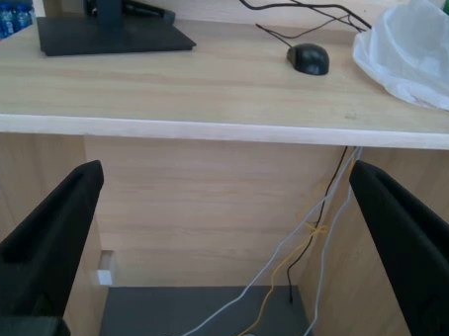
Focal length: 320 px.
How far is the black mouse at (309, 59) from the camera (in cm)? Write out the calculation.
True span ≈ 5.8 cm
Opposite edges: (288, 59), (328, 59)
Apparent span = 328 - 288 = 40 px
Distance = focal length × true span / apparent span = 320 × 5.8 / 40 = 46.4 cm
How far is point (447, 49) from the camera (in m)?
0.362
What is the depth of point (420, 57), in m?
0.387
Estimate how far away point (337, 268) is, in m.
0.986
